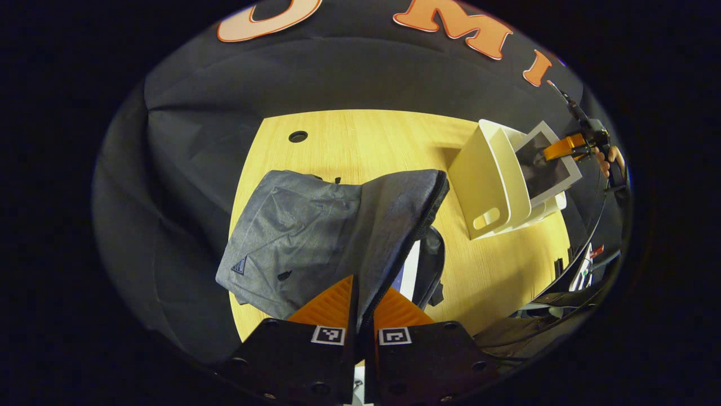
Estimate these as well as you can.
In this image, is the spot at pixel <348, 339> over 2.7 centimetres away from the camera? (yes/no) Yes
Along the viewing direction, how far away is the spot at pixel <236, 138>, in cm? 52.3
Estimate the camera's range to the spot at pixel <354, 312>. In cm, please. 8.9
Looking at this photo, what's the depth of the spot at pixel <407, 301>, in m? 0.099
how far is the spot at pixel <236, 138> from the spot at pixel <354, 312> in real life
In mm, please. 737
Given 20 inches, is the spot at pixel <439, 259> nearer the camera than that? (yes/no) Yes
